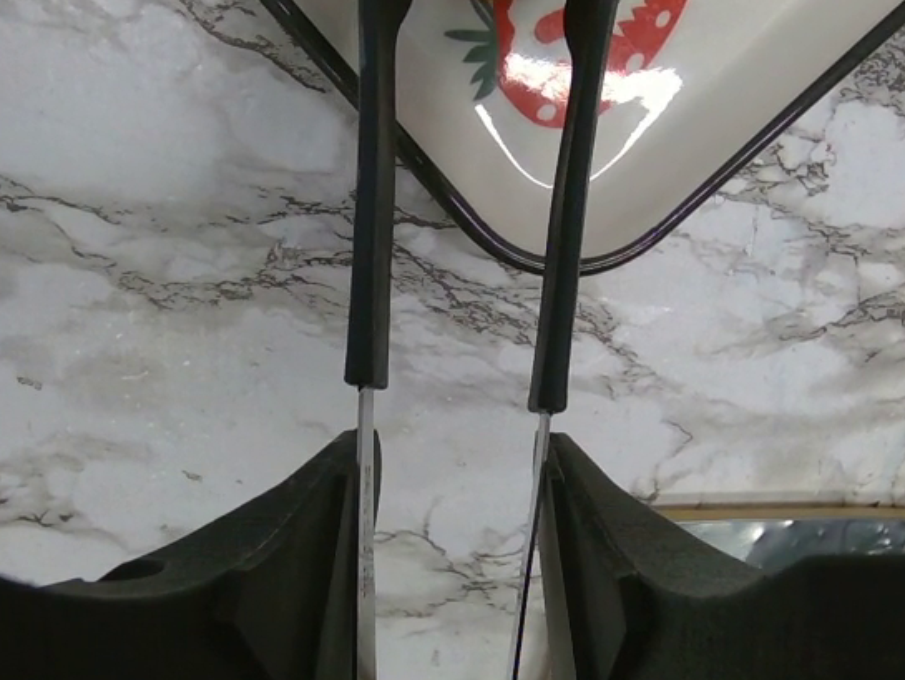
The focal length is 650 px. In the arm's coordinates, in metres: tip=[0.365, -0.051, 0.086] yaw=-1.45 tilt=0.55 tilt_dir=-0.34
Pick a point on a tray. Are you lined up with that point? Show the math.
Tray: at (729, 47)
Spot straight below the gripper: (407, 343)
Offset right in the picture ≈ 0.099 m
Offset up in the picture ≈ 0.089 m
Picture right, in the arm's axes = (cos(yaw), sin(yaw)) = (cos(-1.45), sin(-1.45)) = (0.121, -0.993)
Picture up, in the arm's axes = (-sin(yaw), cos(yaw)) = (0.993, 0.121)
Move = offset right * picture right + offset up * picture up = 0.099 * (0.121, -0.993) + 0.089 * (0.993, 0.121) = (0.100, -0.088) m
Target = tip + move = (0.365, -0.051) + (0.100, -0.088) = (0.465, -0.139) m
Distance to move = sqrt(0.100^2 + (-0.088)^2) = 0.133 m
Lined up (within 0.02 m)? 0.133 >= 0.02, so no
